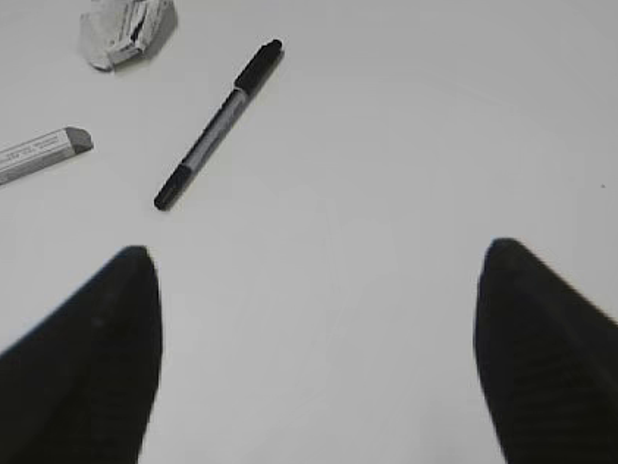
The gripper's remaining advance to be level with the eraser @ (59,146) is 27.9 centimetres.
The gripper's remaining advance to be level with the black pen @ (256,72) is 32.5 centimetres.
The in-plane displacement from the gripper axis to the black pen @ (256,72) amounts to 3.5 centimetres to the left and 6.7 centimetres down.
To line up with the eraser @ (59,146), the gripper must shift left.
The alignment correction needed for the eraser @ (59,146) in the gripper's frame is 14.4 centimetres to the left and 9.5 centimetres down.
